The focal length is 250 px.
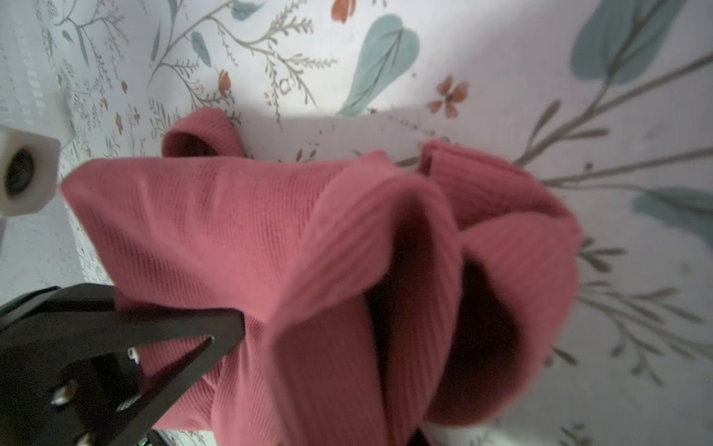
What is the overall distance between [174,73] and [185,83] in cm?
1.3

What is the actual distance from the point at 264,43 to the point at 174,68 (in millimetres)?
87

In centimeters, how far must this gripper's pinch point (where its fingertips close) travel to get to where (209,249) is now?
6.5

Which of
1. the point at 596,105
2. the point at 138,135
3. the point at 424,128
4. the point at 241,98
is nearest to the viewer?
the point at 596,105

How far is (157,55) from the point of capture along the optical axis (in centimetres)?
16.5

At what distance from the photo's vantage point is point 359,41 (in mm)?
85

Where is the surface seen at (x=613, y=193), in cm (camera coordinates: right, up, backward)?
(6.1, 0.5, -5.8)

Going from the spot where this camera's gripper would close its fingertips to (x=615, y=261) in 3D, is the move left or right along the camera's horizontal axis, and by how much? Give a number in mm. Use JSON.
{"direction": "right", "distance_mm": 64}

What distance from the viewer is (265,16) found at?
0.349 ft

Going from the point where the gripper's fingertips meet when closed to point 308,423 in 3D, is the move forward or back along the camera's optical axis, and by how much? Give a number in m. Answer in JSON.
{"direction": "back", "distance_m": 0.042}

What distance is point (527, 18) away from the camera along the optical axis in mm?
61

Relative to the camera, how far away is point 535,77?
62mm

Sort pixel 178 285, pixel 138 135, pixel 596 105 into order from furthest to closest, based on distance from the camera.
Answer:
pixel 138 135 > pixel 178 285 > pixel 596 105

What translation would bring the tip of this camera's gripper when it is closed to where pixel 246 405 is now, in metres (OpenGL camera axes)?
(-0.054, -0.040, -0.033)

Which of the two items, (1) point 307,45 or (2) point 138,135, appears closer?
(1) point 307,45

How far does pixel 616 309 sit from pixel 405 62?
0.085 meters

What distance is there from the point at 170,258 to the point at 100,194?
3.2 centimetres

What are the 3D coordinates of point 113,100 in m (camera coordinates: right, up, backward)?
(-0.216, 0.098, -0.223)

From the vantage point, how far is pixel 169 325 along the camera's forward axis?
107mm

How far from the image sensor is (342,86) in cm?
9.2

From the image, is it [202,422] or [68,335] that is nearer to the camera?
[68,335]

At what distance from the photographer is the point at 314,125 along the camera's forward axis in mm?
103

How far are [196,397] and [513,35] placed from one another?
0.643 ft

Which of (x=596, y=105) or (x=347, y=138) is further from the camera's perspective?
(x=347, y=138)

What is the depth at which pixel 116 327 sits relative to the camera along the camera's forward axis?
0.095 meters

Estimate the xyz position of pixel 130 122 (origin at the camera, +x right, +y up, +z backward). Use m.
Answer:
(-0.190, 0.076, -0.211)
